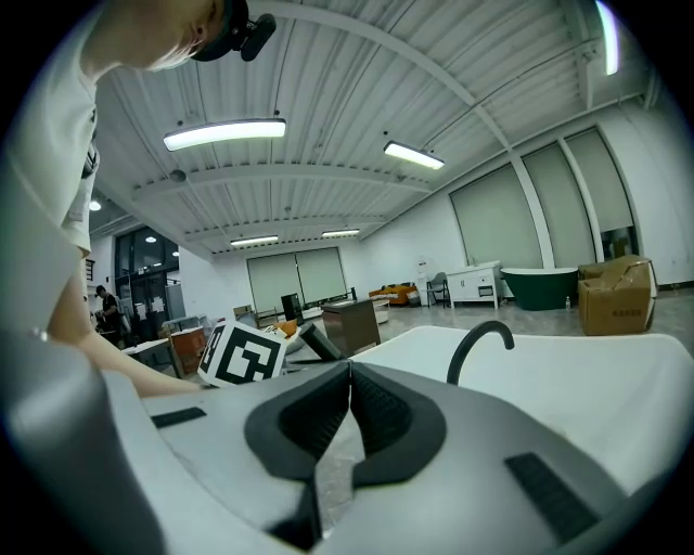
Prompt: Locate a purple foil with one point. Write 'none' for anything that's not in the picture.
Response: none

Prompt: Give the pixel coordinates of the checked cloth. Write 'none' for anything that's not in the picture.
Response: none

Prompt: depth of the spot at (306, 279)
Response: 5.36 meters

